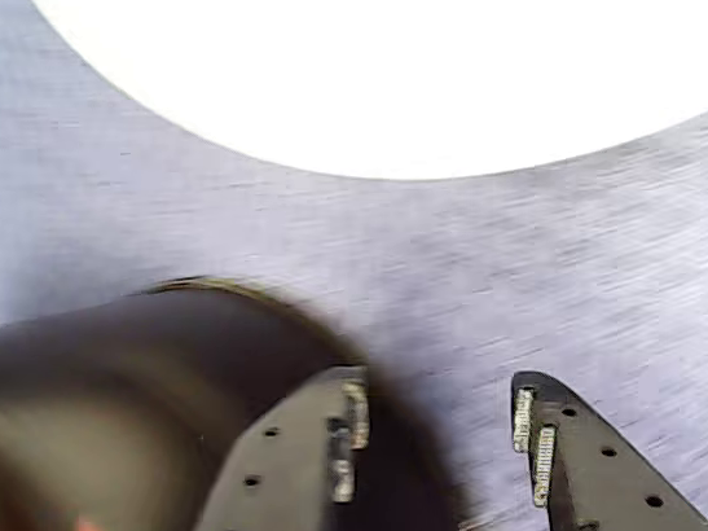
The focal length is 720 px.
Find which of the spot at pixel x=465, y=333 and the spot at pixel x=385, y=144 lies farther from the camera.
Answer:
the spot at pixel x=465, y=333
What is the depth value of the spot at pixel x=669, y=162?
Answer:
approx. 13cm
Find which of the spot at pixel x=590, y=135 and the spot at pixel x=136, y=65 lies farther from the camera.
Answer:
the spot at pixel x=136, y=65
